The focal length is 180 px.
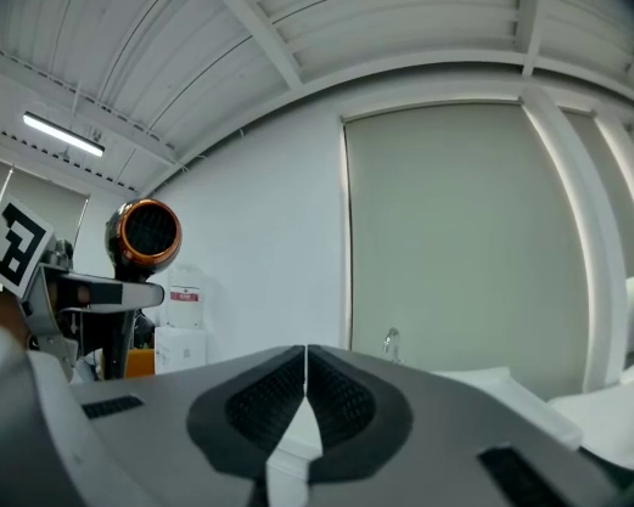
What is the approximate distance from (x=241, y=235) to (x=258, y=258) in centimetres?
24.9

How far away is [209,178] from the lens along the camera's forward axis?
1.58m

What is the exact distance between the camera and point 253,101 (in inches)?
50.94

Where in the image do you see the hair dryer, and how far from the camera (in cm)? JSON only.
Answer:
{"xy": [145, 234], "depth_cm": 12.5}

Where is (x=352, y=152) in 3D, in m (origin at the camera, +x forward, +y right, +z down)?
(1.190, 0.254, -0.712)

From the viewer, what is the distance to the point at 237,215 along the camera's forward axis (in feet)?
4.18

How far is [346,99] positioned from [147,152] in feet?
7.09

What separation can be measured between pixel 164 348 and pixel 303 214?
1250mm

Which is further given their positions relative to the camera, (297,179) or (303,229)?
(297,179)

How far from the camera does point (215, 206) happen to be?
1418mm

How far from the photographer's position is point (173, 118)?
1308 mm

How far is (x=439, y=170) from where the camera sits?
36.82 inches

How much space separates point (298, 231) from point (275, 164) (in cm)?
60.1

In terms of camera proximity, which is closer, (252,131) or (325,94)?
(325,94)

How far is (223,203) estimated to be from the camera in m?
1.38

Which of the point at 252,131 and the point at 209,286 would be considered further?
the point at 252,131

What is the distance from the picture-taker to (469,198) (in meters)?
0.84

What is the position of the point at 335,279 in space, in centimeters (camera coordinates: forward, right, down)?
(90.0, 9.1, 12.7)
